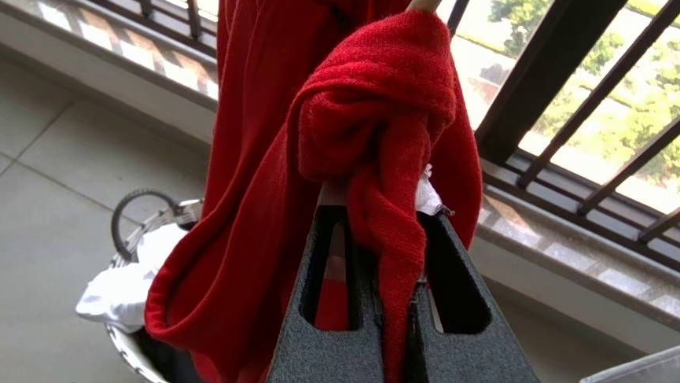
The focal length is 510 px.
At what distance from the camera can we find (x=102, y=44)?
3.761ft

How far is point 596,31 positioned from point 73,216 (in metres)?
1.160

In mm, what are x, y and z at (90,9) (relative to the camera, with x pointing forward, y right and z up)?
(1180, -588, 430)

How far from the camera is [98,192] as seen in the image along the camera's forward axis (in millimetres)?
1248

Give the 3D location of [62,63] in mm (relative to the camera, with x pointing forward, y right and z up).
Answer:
(1268, -705, 325)

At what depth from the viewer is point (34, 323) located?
1080 millimetres

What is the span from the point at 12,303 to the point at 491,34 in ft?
3.737

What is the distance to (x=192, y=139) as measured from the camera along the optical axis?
50.86 inches

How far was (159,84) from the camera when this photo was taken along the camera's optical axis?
1141 millimetres

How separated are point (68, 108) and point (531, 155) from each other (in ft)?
3.870

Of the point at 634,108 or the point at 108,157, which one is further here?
the point at 108,157

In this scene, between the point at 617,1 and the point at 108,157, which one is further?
the point at 108,157

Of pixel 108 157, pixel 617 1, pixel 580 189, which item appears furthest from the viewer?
pixel 108 157

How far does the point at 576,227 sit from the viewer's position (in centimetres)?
98.7

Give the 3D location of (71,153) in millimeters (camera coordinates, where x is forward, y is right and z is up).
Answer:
(1293, -693, 98)

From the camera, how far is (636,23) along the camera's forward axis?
2.472ft

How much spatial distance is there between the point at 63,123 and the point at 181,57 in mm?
440

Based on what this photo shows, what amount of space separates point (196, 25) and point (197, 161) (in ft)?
1.198

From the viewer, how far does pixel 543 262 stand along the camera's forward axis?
102.2 cm

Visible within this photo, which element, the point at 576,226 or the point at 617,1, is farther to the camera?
the point at 576,226

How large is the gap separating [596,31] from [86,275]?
1121mm

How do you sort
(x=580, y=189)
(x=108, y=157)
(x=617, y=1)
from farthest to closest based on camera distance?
(x=108, y=157)
(x=580, y=189)
(x=617, y=1)

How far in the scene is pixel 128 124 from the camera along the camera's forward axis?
1.355 m
